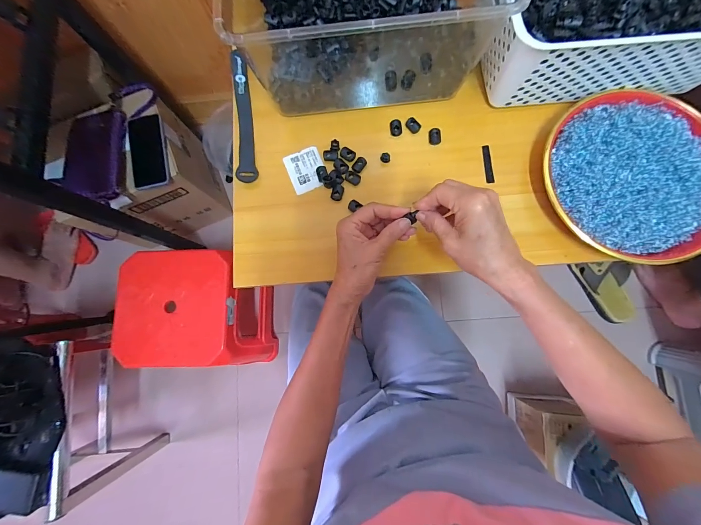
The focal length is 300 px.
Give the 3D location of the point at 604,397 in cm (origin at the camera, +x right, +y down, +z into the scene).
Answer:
(23.3, 12.4, 27.3)

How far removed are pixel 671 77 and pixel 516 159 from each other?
193 millimetres

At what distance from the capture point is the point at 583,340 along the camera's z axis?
0.270m

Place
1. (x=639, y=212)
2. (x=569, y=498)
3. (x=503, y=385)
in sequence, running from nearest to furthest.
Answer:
(x=569, y=498), (x=639, y=212), (x=503, y=385)

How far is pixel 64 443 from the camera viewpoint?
1.873 feet

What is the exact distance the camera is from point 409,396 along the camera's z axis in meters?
0.441

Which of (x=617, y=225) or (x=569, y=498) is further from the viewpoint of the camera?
(x=617, y=225)

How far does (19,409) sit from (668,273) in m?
1.483

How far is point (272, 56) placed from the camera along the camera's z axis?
0.420 meters

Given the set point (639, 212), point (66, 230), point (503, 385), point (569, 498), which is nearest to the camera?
point (569, 498)

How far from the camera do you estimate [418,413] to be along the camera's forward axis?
39.6cm

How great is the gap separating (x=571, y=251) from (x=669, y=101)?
0.222 meters

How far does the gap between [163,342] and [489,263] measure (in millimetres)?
624

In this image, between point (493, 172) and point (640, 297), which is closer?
point (493, 172)

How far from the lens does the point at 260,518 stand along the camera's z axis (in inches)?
10.40

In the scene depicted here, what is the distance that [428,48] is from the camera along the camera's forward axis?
0.403 m

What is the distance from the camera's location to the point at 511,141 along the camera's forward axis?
401mm

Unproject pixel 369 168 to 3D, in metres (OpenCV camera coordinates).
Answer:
(0.026, -0.127, 0.402)

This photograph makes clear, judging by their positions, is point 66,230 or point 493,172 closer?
point 493,172

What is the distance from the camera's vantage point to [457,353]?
0.464 metres

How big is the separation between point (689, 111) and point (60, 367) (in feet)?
3.565

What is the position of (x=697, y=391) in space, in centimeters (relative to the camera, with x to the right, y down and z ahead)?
(83.1, 30.9, 71.3)

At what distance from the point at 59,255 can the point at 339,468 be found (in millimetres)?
1059
